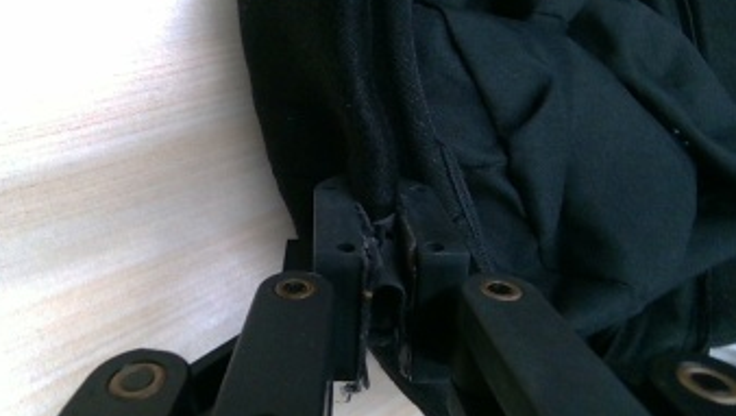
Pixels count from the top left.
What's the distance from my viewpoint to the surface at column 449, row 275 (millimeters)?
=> roughly 82 millimetres
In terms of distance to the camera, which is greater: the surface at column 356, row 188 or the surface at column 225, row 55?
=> the surface at column 225, row 55
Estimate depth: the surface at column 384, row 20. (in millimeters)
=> roughly 97 millimetres
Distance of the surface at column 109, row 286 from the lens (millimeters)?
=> roughly 128 millimetres
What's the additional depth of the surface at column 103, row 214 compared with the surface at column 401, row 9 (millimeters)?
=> roughly 29 millimetres
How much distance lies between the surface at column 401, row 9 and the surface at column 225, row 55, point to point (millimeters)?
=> roughly 68 millimetres
